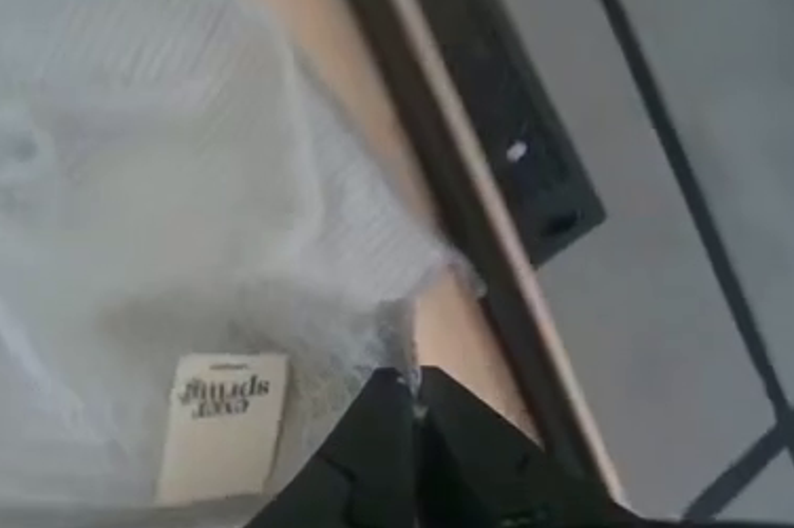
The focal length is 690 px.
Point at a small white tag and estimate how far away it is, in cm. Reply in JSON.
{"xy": [227, 400], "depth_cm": 33.1}
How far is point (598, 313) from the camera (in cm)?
159.6
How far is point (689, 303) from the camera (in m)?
1.734
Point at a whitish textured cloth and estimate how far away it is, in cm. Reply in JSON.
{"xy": [39, 189], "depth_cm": 31.0}
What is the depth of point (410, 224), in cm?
39.4
